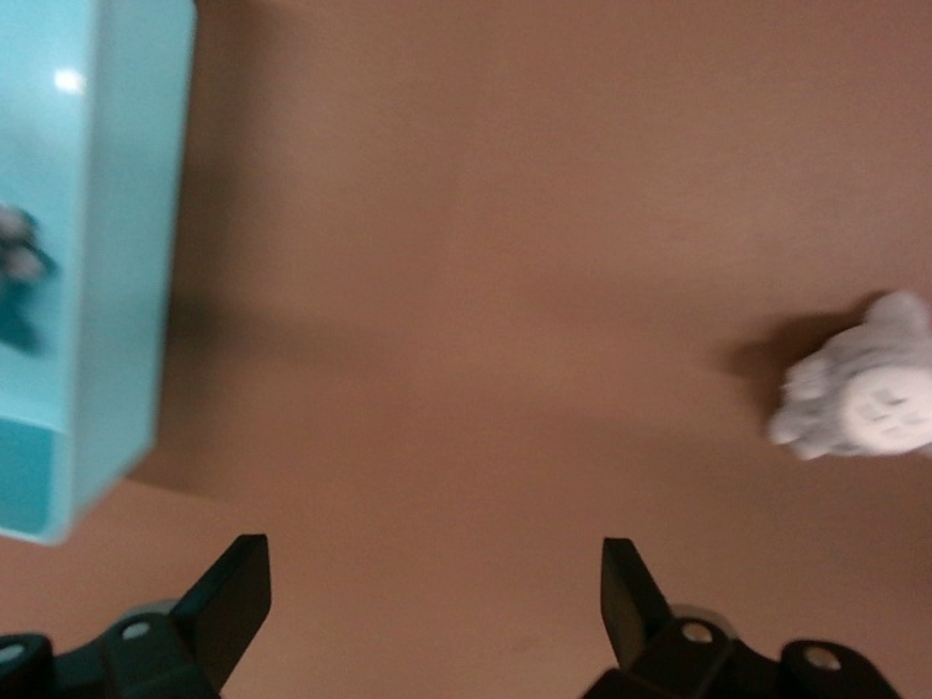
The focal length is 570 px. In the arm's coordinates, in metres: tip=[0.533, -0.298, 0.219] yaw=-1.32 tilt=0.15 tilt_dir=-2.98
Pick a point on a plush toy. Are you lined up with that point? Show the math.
Plush toy: pixel (862, 401)
Where the gripper would land: (459, 368)
Error right in the picture ≈ 0.229 m
Error up in the picture ≈ -0.004 m
Picture right, in the arm's axes = (cos(yaw), sin(yaw)) = (cos(-1.32), sin(-1.32)) = (0.248, -0.969)
Picture up, in the arm's axes = (-sin(yaw), cos(yaw)) = (0.969, 0.248)
Move = error right × picture right + error up × picture up = 0.229 × (0.248, -0.969) + (-0.004) × (0.969, 0.248) = (0.053, -0.223) m
Goal = tip + move = (0.533, -0.298) + (0.053, -0.223) = (0.586, -0.521) m
Length of the move = √(0.053² + (-0.223)²) = 0.229 m
Lined up (within 0.02 m)? 0.229 ≥ 0.02, so no
